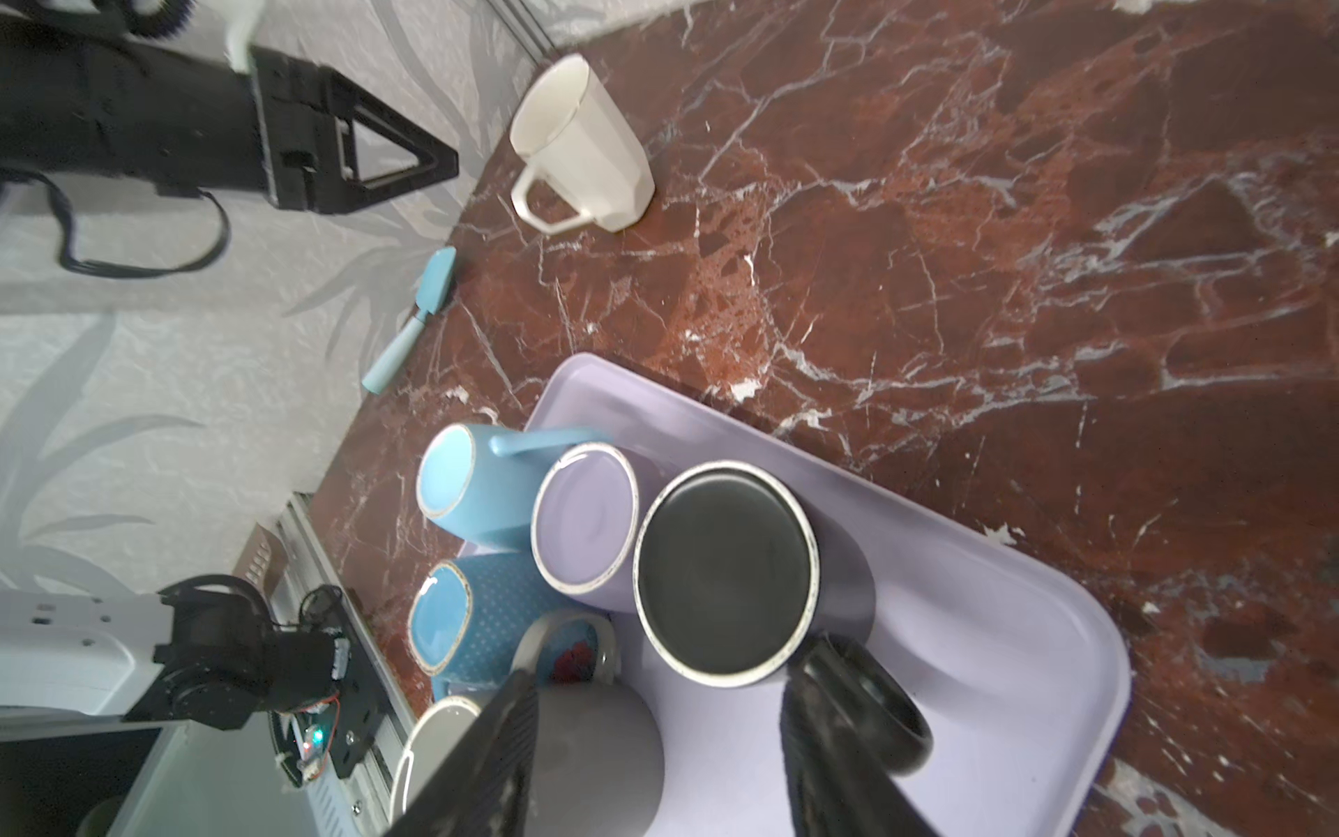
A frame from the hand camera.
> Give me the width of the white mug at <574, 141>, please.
10.8 cm wide.
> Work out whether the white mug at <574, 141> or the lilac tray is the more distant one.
The white mug is deeper.
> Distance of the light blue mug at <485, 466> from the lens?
The depth is 28.6 cm.
